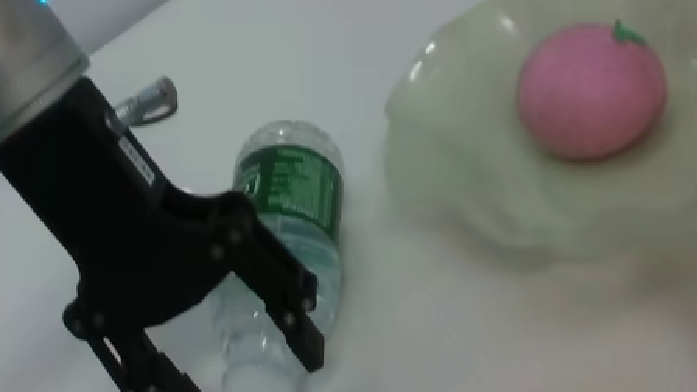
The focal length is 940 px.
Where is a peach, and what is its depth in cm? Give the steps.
Location: (590, 87)
Edges: (591, 24), (591, 159)
Size in the image = 159 - 24 = 135 px
Physical size ≈ 6.2 cm
Depth = focal length · physical size / size in the image = 940 · 6.2 / 135 = 43.2 cm
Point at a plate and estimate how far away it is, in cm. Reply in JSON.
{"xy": [451, 159], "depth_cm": 46.3}
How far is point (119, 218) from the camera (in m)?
0.334
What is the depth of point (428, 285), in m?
0.444
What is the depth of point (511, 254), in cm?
43.6
